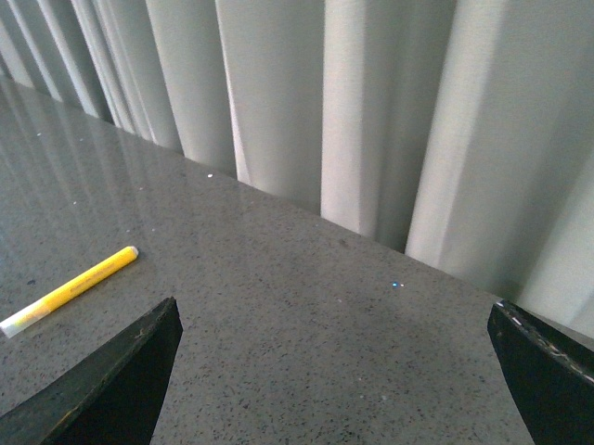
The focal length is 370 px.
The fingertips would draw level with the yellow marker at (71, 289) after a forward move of 204 millimetres.
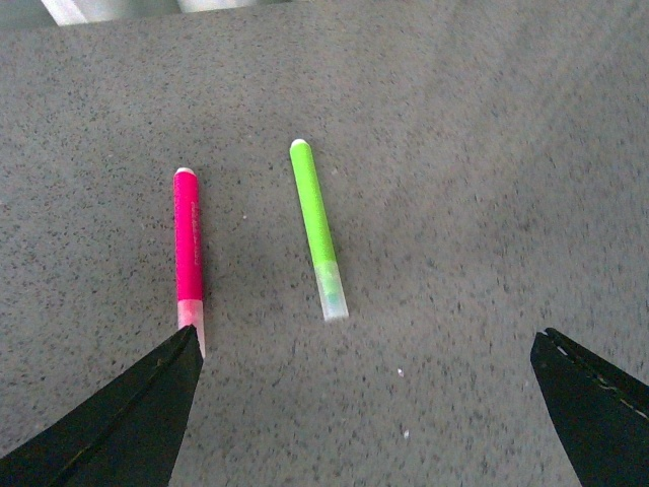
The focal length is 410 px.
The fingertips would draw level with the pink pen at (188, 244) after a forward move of 149 millimetres.
